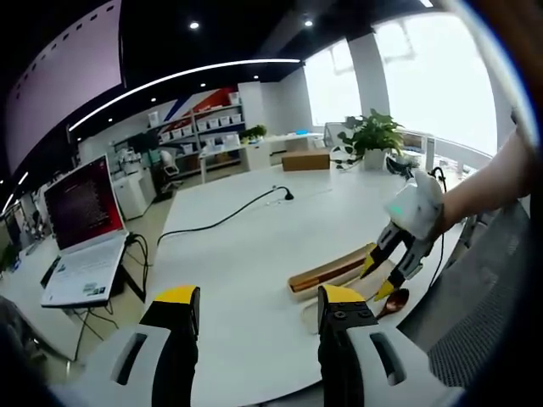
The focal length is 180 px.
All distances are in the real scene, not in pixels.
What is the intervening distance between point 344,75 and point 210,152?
125.18 inches

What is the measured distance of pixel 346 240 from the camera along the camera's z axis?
443mm

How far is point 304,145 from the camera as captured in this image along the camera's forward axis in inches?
150.27

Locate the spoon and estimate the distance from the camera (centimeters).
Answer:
(393, 300), 23.6 centimeters

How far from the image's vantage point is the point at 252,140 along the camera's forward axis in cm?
331.5

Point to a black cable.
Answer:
[226,218]

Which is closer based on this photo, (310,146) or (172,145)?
(310,146)

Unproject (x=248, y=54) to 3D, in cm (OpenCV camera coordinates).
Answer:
(-41.2, -372.4, 326.6)

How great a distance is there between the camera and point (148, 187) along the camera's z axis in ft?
11.91

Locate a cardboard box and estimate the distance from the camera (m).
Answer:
(304, 160), 1.052 m

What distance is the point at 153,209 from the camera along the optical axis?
3.27 meters

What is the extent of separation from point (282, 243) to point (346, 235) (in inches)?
7.19

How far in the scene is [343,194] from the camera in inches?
27.34

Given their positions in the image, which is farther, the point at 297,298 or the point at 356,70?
the point at 356,70

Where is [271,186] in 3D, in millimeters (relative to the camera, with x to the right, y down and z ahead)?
(35, -92, 898)

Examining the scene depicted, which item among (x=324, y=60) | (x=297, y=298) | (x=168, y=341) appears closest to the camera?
(x=168, y=341)

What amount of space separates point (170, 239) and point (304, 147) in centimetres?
374.8

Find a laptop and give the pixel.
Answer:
(81, 229)

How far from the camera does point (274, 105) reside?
5.32m

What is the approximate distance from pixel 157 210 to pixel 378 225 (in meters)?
3.72

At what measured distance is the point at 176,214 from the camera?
79.4 cm

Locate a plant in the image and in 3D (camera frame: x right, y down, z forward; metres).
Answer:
[372, 136], at (0.614, -0.396, 0.839)
